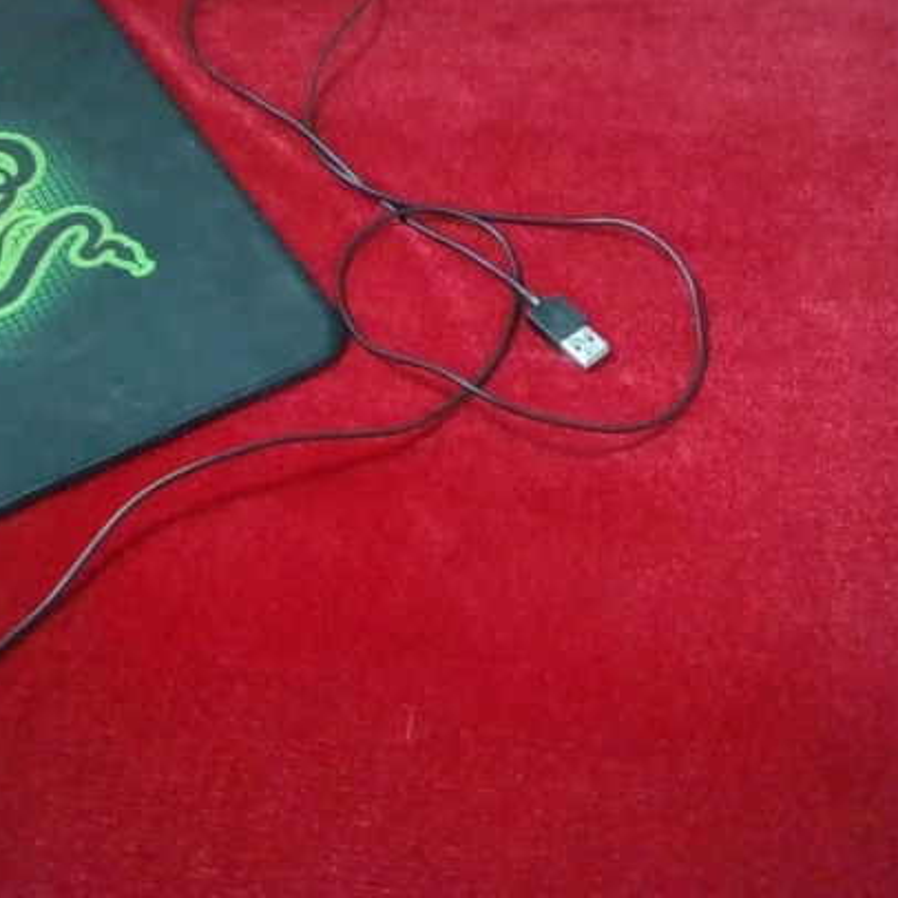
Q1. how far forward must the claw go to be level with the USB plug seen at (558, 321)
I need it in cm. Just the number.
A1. 33.6

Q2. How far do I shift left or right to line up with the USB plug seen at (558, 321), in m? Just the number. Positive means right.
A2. 0.057

